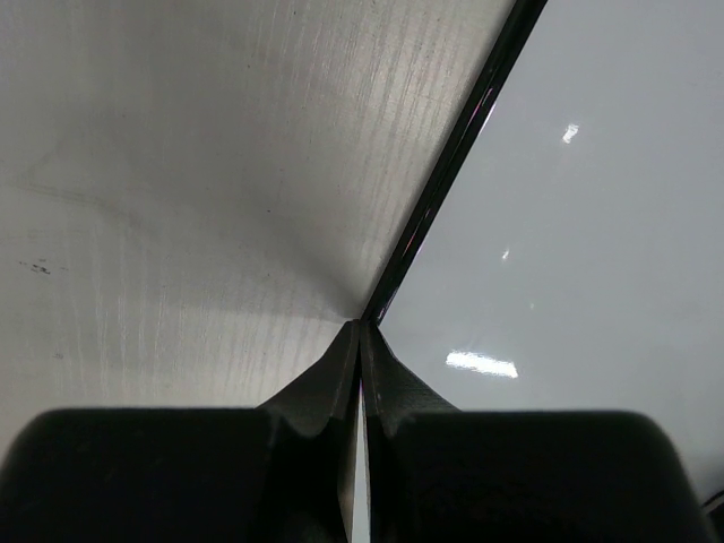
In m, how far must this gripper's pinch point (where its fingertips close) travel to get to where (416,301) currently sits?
0.02

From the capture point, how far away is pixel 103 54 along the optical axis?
0.10 m

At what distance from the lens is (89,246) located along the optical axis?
12.3 cm

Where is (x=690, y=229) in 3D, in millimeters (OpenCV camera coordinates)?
(115, -18, 155)

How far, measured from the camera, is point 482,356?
0.18 metres

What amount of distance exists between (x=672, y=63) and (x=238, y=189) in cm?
12.5

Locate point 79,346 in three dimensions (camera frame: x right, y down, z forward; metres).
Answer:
(-0.091, 0.022, 0.141)

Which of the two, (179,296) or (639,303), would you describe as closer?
(179,296)

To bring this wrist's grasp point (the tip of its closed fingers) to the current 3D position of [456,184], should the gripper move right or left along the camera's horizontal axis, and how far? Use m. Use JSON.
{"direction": "right", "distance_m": 0.029}

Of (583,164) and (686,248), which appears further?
(686,248)

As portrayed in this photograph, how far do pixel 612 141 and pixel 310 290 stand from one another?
103 millimetres

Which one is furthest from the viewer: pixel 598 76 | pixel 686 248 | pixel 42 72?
pixel 686 248

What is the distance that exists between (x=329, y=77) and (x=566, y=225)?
90 millimetres

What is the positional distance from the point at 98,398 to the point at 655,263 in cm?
20.6

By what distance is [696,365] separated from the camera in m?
0.20

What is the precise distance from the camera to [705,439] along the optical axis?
23.6 cm

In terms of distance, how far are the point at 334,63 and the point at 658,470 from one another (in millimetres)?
105

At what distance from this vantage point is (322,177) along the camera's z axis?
0.12 meters

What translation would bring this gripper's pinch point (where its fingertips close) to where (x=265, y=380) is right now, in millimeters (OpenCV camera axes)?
(-35, 20, 13)

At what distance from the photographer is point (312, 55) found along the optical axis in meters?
0.11

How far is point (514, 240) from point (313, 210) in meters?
0.07

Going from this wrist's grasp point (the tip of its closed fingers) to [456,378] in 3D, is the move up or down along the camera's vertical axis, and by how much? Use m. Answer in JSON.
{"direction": "down", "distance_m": 0.023}

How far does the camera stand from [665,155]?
13.7cm

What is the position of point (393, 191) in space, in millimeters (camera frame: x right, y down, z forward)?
(8, -25, 129)

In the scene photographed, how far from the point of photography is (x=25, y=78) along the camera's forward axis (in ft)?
0.32

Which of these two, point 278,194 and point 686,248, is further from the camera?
point 686,248

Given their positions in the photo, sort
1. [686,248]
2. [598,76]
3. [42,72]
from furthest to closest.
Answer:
[686,248] > [598,76] > [42,72]
